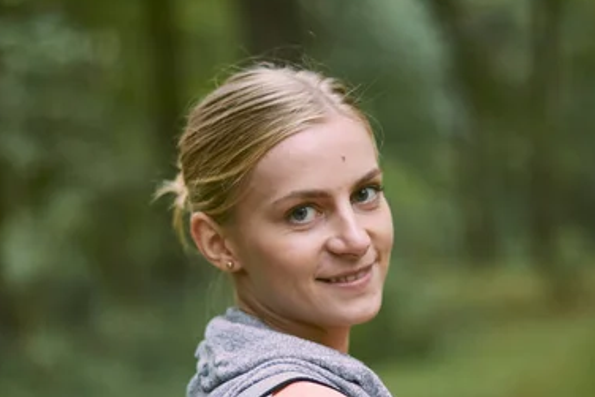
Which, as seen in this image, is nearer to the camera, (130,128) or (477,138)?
(130,128)

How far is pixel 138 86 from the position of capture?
53.2 feet

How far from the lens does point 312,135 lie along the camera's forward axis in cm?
178

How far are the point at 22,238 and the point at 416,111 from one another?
714cm

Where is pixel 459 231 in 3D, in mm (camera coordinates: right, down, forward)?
(4265, 875, 28582)

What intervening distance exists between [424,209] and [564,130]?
4266 millimetres

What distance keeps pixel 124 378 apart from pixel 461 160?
553 inches

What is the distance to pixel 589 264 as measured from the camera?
1959cm

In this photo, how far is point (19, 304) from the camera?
37.8 ft

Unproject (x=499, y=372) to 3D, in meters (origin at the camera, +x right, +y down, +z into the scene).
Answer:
(1.99, 1.71, 10.67)

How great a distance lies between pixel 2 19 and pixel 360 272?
7.41 m

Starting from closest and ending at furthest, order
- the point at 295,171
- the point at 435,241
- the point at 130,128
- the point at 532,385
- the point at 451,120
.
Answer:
the point at 295,171
the point at 532,385
the point at 130,128
the point at 451,120
the point at 435,241

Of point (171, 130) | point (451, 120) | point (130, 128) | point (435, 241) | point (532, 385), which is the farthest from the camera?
point (435, 241)

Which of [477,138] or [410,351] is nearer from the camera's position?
[410,351]

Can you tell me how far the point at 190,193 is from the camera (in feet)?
6.26

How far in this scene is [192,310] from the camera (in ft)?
38.2

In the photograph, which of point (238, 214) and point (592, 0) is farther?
point (592, 0)

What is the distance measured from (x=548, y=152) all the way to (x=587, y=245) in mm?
8601

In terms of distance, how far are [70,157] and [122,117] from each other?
4.94 meters

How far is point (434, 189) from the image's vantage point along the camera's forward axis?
19.7m

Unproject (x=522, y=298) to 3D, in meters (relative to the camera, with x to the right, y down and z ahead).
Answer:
(3.42, 1.51, 16.46)

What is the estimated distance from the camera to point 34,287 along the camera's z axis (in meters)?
14.1

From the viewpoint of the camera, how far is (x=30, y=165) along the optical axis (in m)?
10.6
